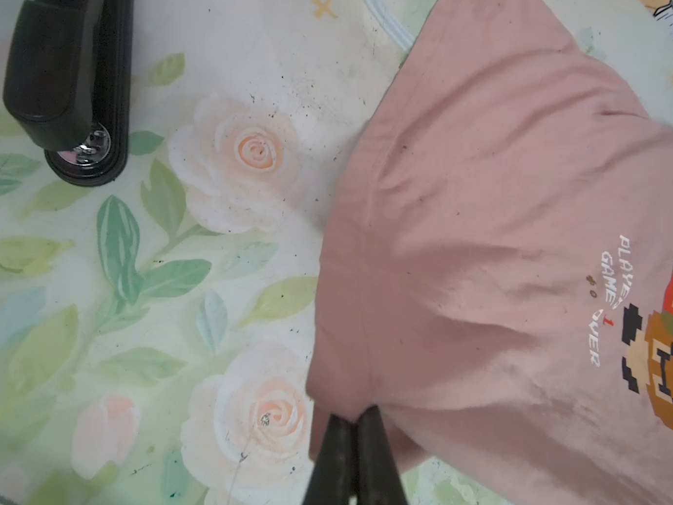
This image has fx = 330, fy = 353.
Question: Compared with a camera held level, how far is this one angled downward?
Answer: 74 degrees

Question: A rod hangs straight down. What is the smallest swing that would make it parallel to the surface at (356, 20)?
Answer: 90 degrees

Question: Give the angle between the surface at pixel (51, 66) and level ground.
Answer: 7 degrees

